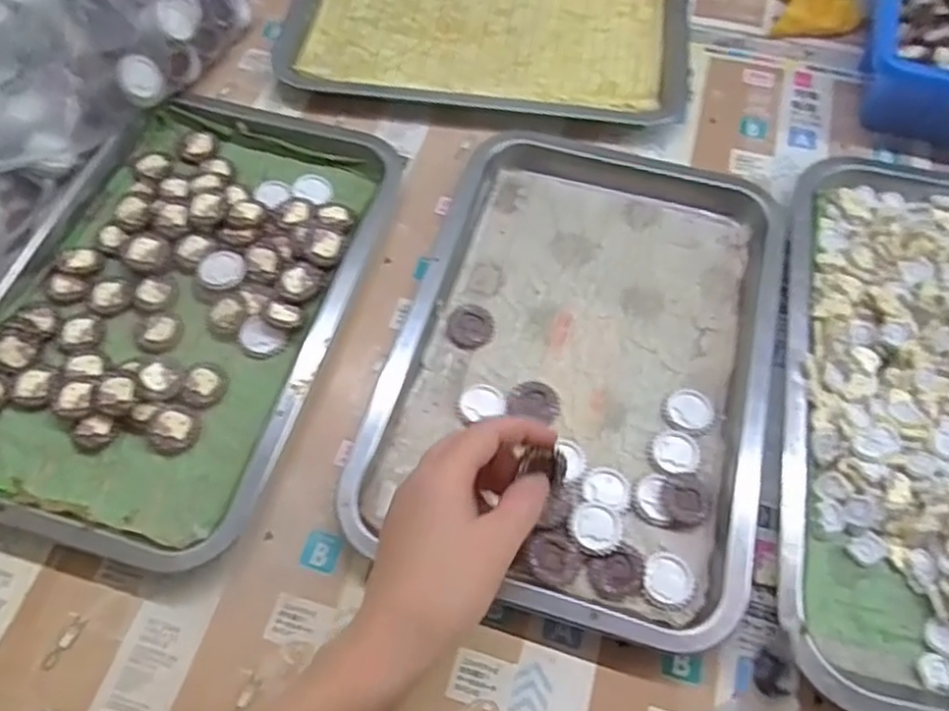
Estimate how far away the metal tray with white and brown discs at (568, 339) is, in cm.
42.7
